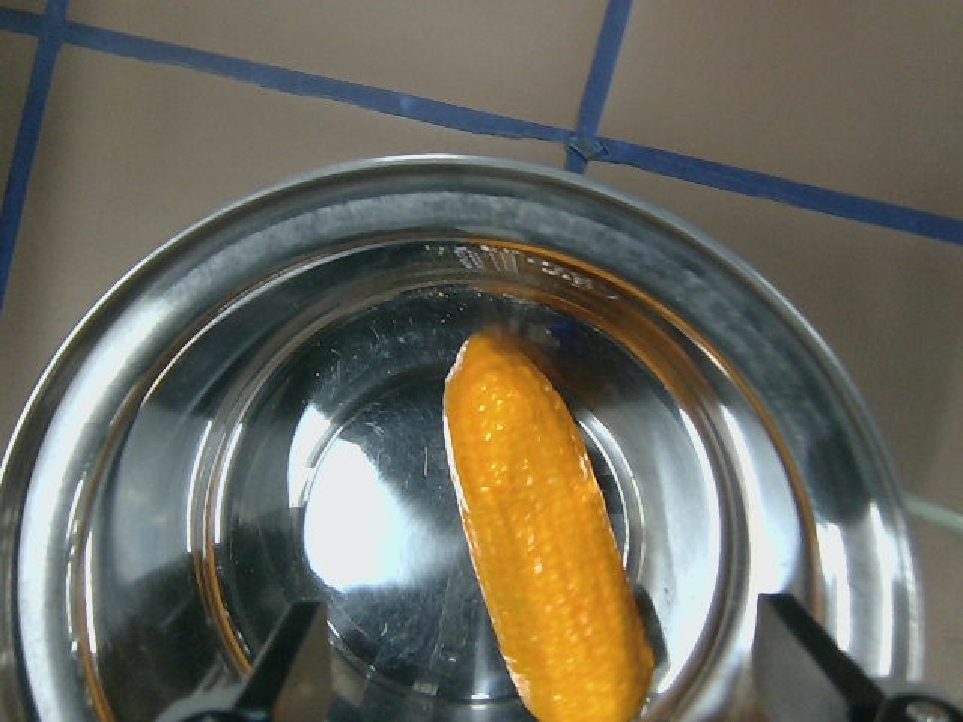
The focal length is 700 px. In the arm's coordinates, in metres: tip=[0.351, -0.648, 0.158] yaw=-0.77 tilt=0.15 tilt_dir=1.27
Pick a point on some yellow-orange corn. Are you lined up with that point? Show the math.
Yellow-orange corn: pixel (577, 653)
Going straight down, the gripper lands at: (537, 546)
Offset right in the picture ≈ 0.012 m
Offset up in the picture ≈ -0.036 m
Picture right, in the arm's axes = (cos(yaw), sin(yaw)) = (cos(-0.77), sin(-0.77)) = (0.718, -0.696)
Picture up, in the arm's axes = (-sin(yaw), cos(yaw)) = (0.696, 0.718)
Move = offset right × picture right + offset up × picture up = 0.012 × (0.718, -0.696) + (-0.036) × (0.696, 0.718) = (-0.016, -0.034) m
Target = tip + move = (0.351, -0.648) + (-0.016, -0.034) = (0.335, -0.682) m
Distance to move = √((-0.016)² + (-0.034)²) = 0.038 m
Lined up (within 0.02 m)? 0.038 ≥ 0.02, so no
